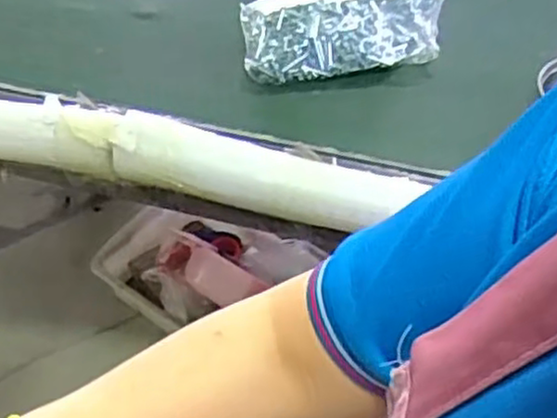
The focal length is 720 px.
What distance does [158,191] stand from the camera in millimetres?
891

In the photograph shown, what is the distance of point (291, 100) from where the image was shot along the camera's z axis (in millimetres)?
942

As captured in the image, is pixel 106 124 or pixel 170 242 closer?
pixel 106 124

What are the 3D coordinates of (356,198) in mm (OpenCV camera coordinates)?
(86, -11, 797)

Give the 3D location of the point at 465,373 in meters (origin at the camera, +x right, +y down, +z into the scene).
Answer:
(0.064, 0.057, 0.249)

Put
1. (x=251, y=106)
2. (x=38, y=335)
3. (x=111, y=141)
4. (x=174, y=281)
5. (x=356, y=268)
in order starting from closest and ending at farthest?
(x=356, y=268), (x=111, y=141), (x=251, y=106), (x=174, y=281), (x=38, y=335)

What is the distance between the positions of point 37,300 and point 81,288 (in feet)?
0.408

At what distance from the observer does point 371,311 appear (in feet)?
1.086

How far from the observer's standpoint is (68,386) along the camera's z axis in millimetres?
1652

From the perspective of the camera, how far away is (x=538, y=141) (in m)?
0.279

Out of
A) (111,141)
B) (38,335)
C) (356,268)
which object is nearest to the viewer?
(356,268)

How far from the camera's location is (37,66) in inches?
39.39

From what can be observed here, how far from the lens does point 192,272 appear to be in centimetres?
167.0

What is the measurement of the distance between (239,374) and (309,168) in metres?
0.466

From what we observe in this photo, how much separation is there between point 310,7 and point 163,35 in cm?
23.6

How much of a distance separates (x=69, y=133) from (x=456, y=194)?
0.638 metres

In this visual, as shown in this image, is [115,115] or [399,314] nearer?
[399,314]

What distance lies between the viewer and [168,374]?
0.372 meters

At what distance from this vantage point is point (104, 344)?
5.745 ft

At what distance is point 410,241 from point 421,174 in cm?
50.6

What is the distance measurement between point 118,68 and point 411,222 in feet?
2.613

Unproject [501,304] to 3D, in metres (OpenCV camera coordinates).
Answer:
(0.077, 0.033, 0.249)

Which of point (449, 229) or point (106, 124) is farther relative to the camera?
point (106, 124)
